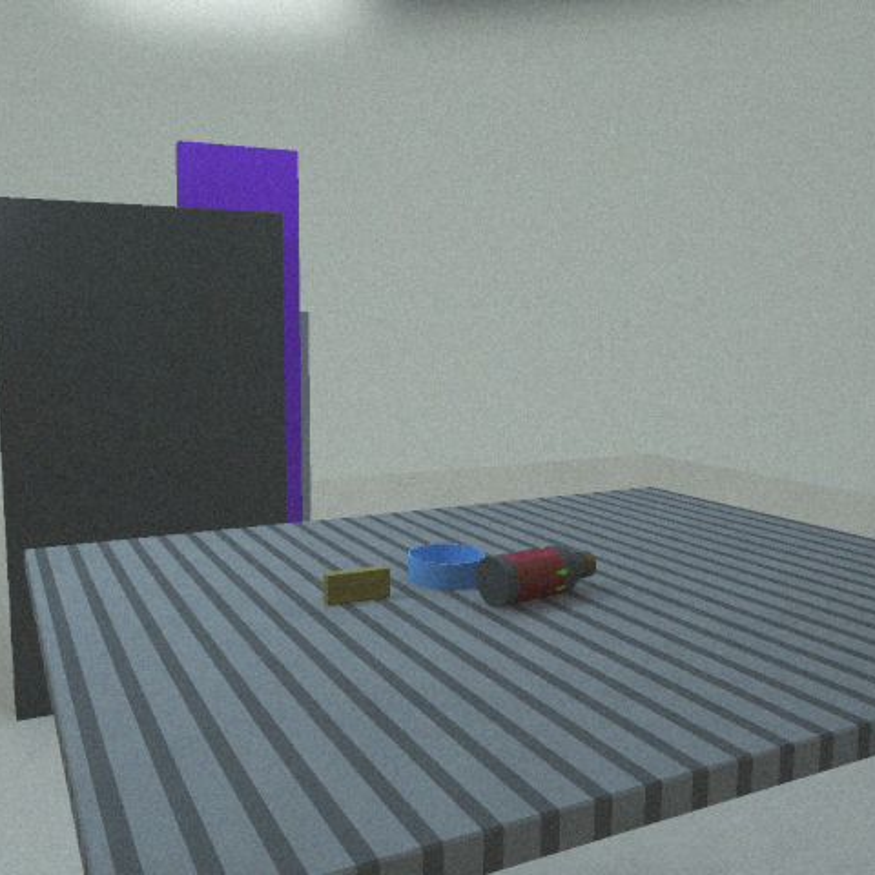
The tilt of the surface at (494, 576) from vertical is 1 deg.
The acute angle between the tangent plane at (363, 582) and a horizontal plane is 89 deg.
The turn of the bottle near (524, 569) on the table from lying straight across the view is 36 deg.
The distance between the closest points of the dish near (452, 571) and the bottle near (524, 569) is 35 mm.
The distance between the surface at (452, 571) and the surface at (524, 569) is 96 mm.
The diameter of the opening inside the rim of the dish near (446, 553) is 88 mm.
